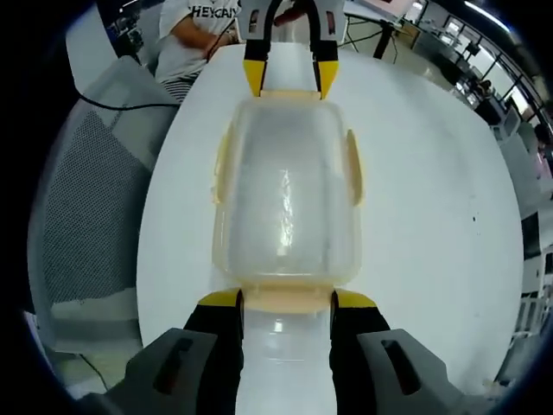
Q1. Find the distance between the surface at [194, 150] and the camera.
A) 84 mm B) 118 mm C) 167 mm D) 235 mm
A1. D) 235 mm

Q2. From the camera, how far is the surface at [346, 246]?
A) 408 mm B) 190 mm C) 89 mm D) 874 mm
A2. B) 190 mm

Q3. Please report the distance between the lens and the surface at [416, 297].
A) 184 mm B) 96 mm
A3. A) 184 mm

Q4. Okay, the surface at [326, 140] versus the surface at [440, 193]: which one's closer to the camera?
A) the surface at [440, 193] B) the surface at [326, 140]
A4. B) the surface at [326, 140]

